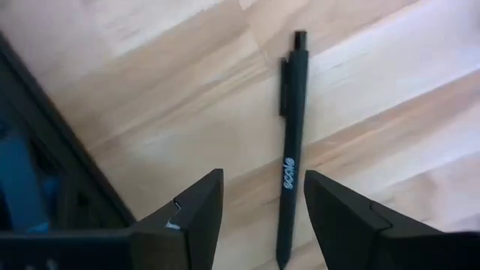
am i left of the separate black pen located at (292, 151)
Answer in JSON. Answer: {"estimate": true}
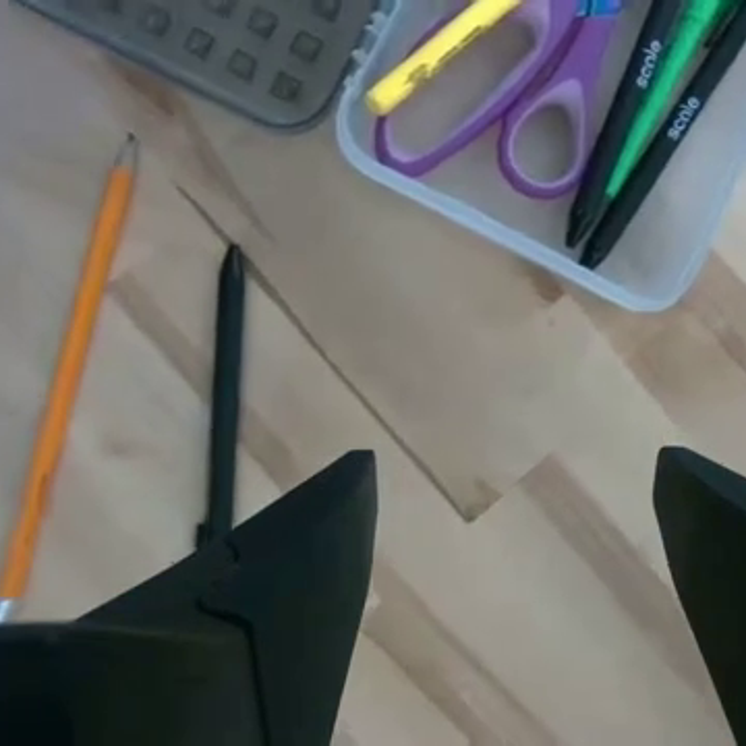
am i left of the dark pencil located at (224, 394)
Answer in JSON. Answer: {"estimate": false}
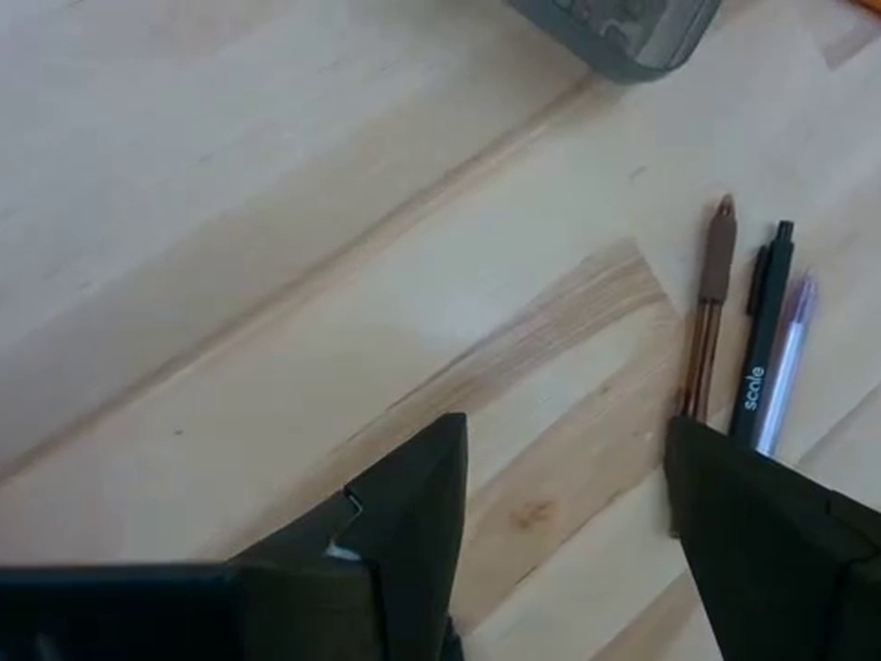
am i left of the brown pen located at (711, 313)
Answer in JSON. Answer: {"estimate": true}
